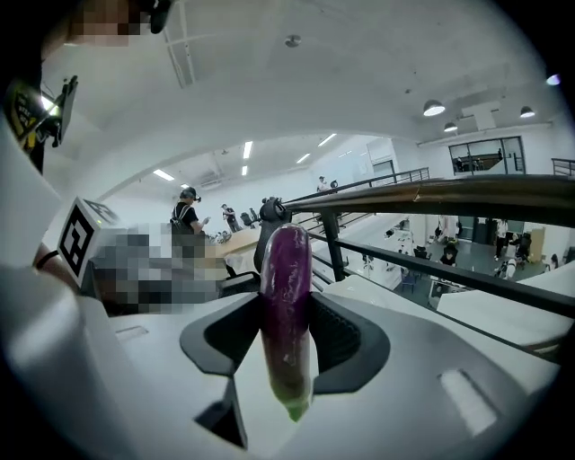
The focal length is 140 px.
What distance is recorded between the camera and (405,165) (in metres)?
3.76

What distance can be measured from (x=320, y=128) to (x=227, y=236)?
2541mm

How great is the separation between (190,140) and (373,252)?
8.166 ft

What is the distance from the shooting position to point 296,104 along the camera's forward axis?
1944mm

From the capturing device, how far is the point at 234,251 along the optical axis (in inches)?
48.60

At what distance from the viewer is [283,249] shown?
0.10 meters

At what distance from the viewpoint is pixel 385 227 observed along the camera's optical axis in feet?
10.05

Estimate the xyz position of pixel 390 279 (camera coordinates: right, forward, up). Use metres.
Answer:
(3.306, 3.603, -1.643)

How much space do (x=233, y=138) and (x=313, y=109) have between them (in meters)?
1.61

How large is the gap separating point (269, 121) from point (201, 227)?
1.96 meters

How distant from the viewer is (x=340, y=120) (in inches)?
91.32

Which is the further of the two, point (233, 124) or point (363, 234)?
point (363, 234)

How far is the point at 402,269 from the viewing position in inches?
143.16

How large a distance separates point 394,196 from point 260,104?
2.55 m

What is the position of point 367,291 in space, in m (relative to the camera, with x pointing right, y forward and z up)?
(0.208, 0.308, -0.165)

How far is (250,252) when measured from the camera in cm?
129.5

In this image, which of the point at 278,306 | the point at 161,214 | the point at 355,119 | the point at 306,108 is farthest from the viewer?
the point at 161,214

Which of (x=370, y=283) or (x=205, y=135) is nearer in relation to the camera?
(x=370, y=283)

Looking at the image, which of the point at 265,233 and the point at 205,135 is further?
the point at 205,135

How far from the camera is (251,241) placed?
1.35 metres

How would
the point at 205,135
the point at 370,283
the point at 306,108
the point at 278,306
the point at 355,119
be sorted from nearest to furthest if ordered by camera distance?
the point at 278,306, the point at 370,283, the point at 205,135, the point at 306,108, the point at 355,119

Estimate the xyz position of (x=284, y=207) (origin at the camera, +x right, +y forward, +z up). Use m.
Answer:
(-0.023, 1.004, 0.155)

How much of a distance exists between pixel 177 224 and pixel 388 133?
5.27 m
